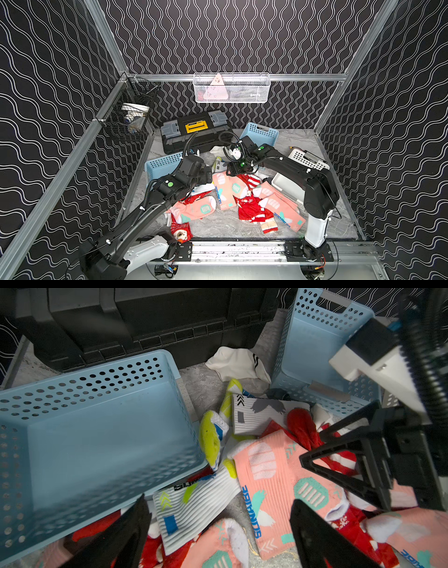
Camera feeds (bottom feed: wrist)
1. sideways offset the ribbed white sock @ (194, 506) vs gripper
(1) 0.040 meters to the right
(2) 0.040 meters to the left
(2) 0.040 meters to the left
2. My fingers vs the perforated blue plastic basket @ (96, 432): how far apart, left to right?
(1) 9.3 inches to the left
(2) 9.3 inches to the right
(1) 9.3 inches to the left
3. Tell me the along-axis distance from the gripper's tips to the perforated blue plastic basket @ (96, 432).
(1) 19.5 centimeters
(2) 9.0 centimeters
(1) 19.5 centimeters
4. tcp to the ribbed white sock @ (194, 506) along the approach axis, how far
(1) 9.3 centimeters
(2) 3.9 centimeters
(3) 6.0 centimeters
(1) 9.3 centimeters
